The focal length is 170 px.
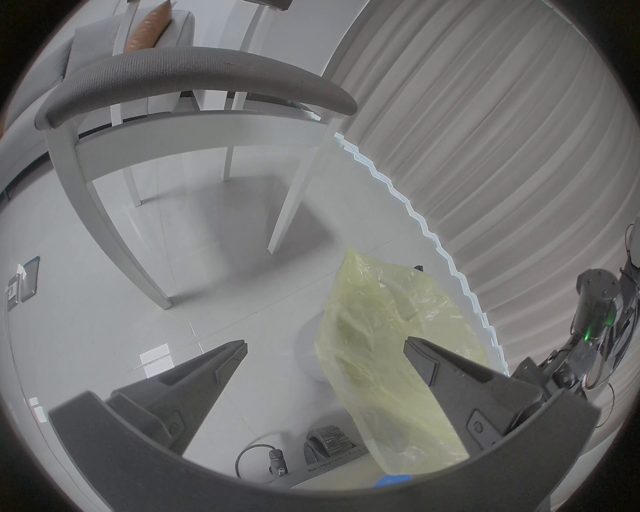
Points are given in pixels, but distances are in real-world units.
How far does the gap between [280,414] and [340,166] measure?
1.30 meters

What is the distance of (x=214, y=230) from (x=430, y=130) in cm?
151.1

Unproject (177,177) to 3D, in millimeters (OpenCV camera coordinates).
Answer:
(-543, -301, 500)

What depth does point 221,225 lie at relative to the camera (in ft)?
1.63

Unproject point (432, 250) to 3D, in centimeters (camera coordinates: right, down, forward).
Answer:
(80.3, -4.9, 110.9)

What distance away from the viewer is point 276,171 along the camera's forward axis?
76.2 cm

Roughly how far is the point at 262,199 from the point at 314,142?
438mm

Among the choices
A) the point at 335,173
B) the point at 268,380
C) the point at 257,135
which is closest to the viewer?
the point at 257,135

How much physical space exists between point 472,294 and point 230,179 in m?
1.72

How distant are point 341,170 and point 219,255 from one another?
953mm

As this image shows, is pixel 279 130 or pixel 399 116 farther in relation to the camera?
pixel 399 116

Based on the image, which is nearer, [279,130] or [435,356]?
[435,356]

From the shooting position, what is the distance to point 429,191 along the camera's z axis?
1111 millimetres

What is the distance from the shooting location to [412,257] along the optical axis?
2.966 feet

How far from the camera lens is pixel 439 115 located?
0.86 m

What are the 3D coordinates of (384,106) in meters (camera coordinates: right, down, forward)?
(0.532, -1.263, 1.108)

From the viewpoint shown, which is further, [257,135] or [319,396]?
[319,396]

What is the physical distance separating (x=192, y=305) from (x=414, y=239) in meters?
1.18

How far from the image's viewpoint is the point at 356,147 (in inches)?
56.17

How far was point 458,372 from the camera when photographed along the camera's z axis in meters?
0.05

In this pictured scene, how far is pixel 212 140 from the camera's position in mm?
141

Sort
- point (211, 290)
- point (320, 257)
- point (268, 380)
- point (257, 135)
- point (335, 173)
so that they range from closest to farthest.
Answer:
point (257, 135) → point (268, 380) → point (211, 290) → point (320, 257) → point (335, 173)

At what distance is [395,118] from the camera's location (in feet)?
3.55
